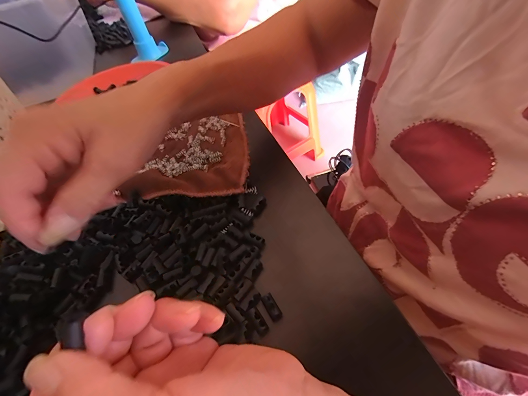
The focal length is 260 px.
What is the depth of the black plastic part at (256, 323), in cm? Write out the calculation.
Edges: (249, 309), (265, 334)
Physical size: about 2.2 cm
Size in the image = sqrt((265 - 249)^2 + (334 - 309)^2) = 30 px
Depth = focal length * physical size / size in the image = 260 * 2.2 / 30 = 19.1 cm
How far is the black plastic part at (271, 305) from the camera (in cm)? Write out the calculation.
Edges: (263, 295), (278, 320)
Physical size: about 2.3 cm
Size in the image = sqrt((278 - 263)^2 + (320 - 295)^2) = 29 px
Depth = focal length * physical size / size in the image = 260 * 2.3 / 29 = 20.6 cm
